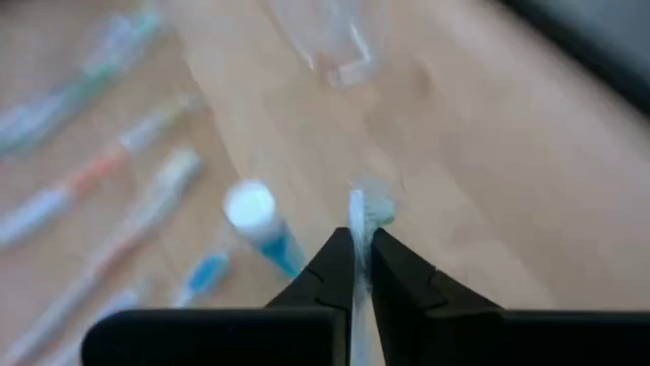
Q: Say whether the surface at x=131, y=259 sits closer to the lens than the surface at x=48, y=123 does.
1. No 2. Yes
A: 2.
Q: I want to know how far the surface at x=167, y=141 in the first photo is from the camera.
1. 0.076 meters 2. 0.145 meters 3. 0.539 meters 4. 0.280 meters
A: 4.
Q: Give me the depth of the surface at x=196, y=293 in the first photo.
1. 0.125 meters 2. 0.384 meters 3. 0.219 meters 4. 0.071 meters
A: 3.
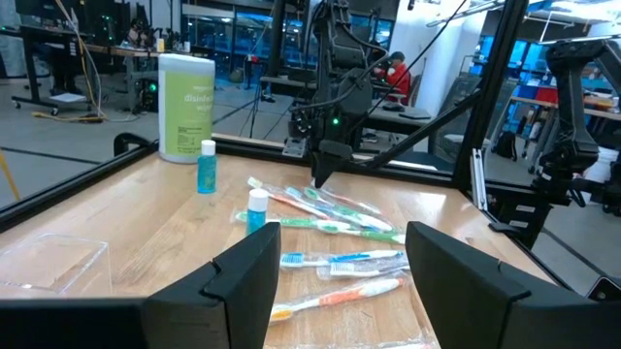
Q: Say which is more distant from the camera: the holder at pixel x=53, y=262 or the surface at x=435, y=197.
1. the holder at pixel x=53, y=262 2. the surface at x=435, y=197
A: 2.
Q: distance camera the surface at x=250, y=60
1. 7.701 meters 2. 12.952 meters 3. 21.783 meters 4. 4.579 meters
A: 4.
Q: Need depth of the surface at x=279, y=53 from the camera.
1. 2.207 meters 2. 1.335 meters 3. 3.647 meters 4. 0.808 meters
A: 2.
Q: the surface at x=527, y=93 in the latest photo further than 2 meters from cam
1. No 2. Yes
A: 2.
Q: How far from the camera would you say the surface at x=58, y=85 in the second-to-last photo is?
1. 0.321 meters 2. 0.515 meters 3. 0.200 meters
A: 1.
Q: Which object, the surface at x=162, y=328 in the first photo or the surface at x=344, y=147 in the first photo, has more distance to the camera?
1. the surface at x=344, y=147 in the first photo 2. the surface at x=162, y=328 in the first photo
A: 1.
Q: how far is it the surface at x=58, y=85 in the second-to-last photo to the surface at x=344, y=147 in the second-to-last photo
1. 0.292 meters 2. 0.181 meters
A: 1.
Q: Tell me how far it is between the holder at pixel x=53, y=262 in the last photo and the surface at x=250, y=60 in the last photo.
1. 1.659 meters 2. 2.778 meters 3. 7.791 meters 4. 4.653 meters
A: 4.
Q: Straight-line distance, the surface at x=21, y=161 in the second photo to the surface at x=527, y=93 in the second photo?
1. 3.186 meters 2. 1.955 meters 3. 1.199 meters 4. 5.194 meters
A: 4.
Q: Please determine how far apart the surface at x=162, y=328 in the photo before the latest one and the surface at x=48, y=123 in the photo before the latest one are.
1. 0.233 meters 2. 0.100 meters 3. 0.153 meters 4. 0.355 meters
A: 4.
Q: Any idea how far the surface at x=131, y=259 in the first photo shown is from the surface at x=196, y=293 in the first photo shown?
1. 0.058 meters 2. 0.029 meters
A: 1.
